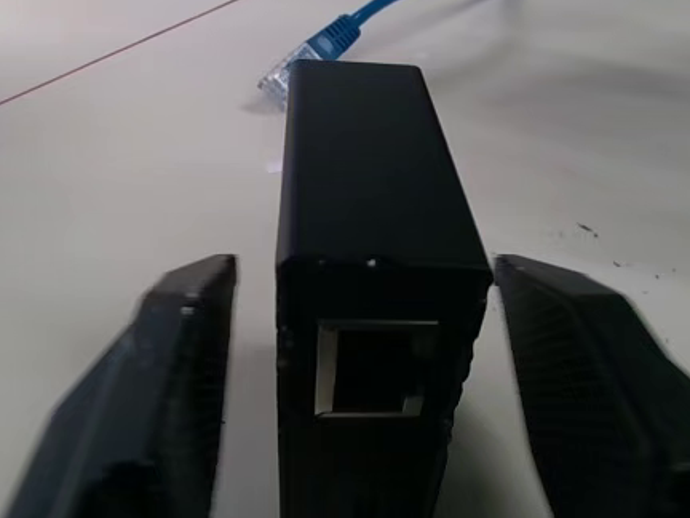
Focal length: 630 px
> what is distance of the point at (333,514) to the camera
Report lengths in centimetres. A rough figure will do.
About 9 centimetres from the camera.
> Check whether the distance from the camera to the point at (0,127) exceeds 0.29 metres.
no
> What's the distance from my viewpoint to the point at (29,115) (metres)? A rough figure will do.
Maybe 0.21 metres.
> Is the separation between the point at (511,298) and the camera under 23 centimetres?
yes
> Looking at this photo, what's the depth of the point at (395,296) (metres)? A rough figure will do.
Estimated at 0.07 metres.
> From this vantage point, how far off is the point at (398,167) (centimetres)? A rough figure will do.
About 9 centimetres.
